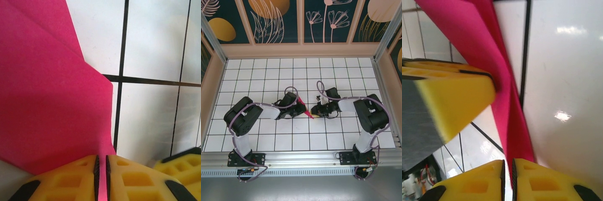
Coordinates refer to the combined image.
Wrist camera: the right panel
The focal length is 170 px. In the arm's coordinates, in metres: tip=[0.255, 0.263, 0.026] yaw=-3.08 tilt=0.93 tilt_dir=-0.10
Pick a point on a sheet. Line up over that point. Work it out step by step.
Sheet: pixel (477, 39)
Spot straight below the gripper: (528, 157)
Error right in the image ≈ -0.038 m
Error up in the image ≈ 0.067 m
Image right, in the arm's axes = (cos(yaw), sin(yaw)) = (cos(-3.08), sin(-3.08)) = (-0.998, -0.062)
Image up, in the arm's axes = (-sin(yaw), cos(yaw)) = (0.062, -0.998)
Move = error right · image right + error up · image up = -0.038 · (-0.998, -0.062) + 0.067 · (0.062, -0.998) = (0.042, -0.065) m
New position = tip + move = (0.255, 0.263) + (0.042, -0.065) = (0.297, 0.198) m
Distance to move = √(0.042² + (-0.065)²) = 0.077 m
Lined up before moving (within 0.02 m)? 0.077 ≥ 0.02, so no
